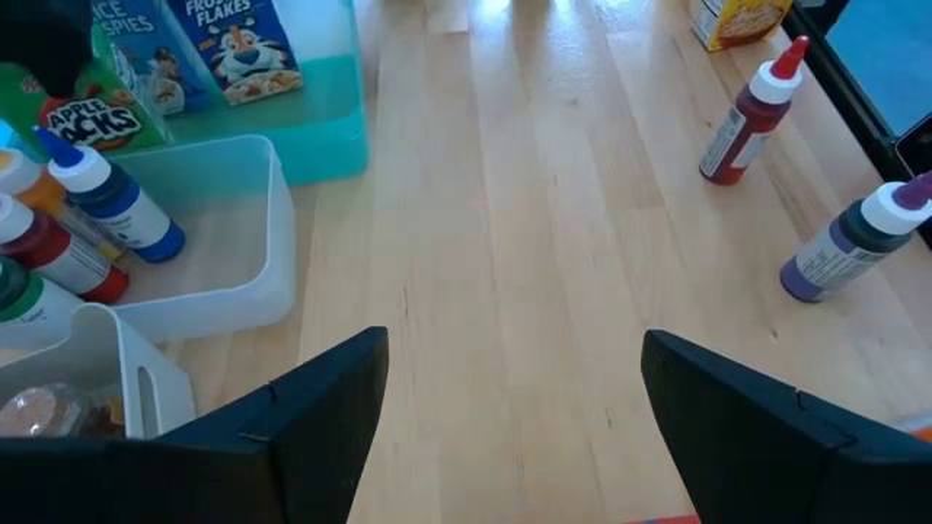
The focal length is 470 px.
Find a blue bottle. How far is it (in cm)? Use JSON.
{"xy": [102, 188], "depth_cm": 29.4}
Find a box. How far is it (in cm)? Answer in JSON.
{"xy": [733, 22], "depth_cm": 44.7}
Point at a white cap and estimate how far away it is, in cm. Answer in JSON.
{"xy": [18, 216], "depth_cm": 27.2}
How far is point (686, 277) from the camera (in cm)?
34.3
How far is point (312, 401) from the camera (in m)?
0.070
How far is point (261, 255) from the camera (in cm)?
36.1
